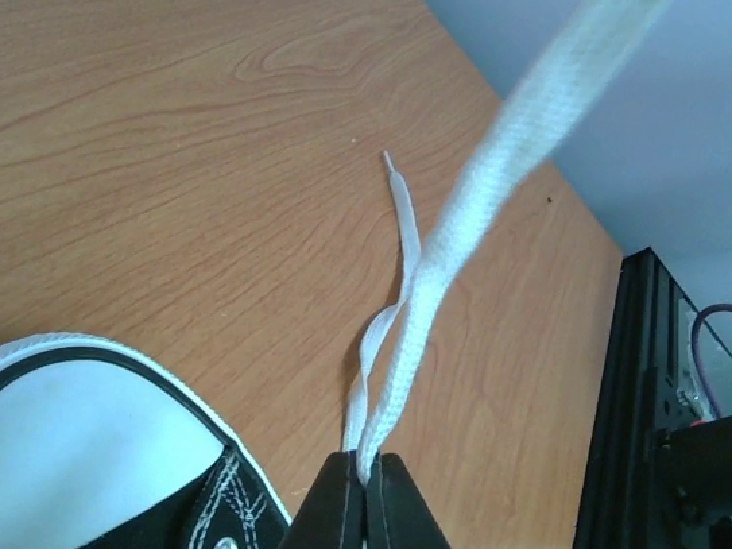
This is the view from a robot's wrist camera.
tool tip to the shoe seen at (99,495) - 7 centimeters
